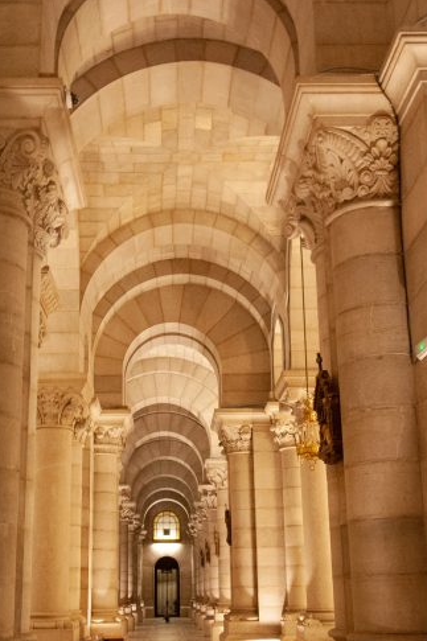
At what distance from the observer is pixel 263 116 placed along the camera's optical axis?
418 inches

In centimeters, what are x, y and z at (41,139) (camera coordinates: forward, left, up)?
(623, 131, 138)

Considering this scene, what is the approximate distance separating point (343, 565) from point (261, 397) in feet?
33.7

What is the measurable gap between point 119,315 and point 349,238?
36.0 feet

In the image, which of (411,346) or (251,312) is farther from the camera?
(251,312)

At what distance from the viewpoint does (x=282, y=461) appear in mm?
15165

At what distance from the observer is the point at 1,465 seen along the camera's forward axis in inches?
216

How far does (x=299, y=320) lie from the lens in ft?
43.8

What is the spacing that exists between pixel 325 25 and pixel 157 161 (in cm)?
664

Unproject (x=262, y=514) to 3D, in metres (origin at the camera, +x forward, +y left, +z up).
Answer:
(15.65, -0.96, -3.80)

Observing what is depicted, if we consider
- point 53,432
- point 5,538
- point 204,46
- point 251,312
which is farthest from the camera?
point 251,312

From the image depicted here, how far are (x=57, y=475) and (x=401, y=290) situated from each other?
755cm

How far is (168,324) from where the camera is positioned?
55.8 ft

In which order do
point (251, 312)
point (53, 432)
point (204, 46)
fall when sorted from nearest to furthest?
point (204, 46) → point (53, 432) → point (251, 312)

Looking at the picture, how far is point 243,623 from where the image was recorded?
14936 mm

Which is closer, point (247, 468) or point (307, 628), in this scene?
point (307, 628)

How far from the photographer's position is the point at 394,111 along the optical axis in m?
6.26

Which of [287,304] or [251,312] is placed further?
[251,312]

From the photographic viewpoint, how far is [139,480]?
38066 millimetres

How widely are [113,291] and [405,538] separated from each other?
1088cm

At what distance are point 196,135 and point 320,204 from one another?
631 centimetres

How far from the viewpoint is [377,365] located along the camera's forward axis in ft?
19.0

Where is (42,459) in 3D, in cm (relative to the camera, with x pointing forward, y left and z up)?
(1215, 261, -212)
